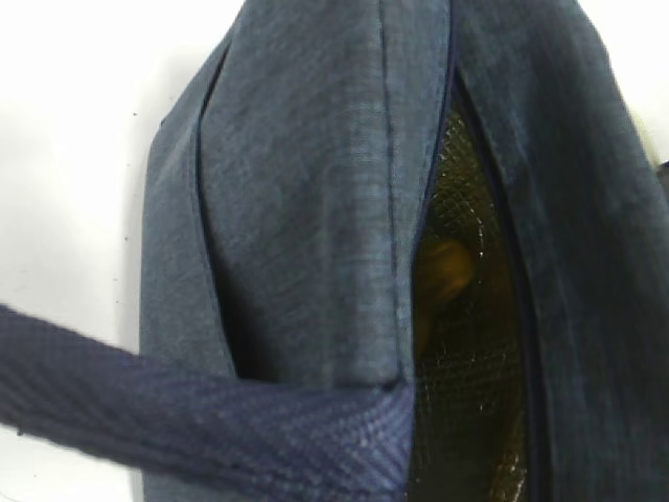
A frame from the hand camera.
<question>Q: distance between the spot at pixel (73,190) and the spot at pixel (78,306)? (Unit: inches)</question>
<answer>That's roughly 2.6 in.</answer>
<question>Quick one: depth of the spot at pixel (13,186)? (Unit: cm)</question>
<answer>It's roughly 28.6 cm from the lens.</answer>
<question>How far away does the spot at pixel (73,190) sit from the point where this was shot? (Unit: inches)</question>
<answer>11.6 in.</answer>
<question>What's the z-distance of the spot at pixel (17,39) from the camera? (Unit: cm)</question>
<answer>The depth is 30.0 cm.</answer>
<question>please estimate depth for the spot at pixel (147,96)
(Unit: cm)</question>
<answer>Maybe 31.5 cm.</answer>
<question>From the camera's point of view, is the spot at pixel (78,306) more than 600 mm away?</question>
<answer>no</answer>
